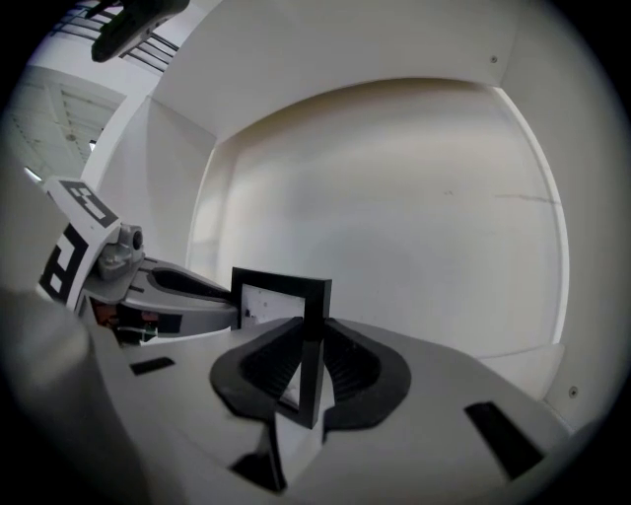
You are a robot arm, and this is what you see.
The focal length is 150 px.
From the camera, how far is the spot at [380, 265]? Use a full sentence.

The estimated depth of the spot at [380, 265] from the camera is 182 millimeters.

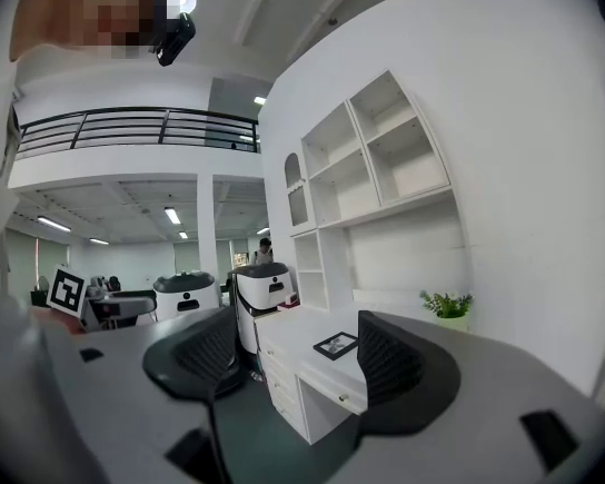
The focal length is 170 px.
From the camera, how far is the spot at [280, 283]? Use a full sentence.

The estimated depth of the spot at [280, 283] from the camera is 1580 millimeters.

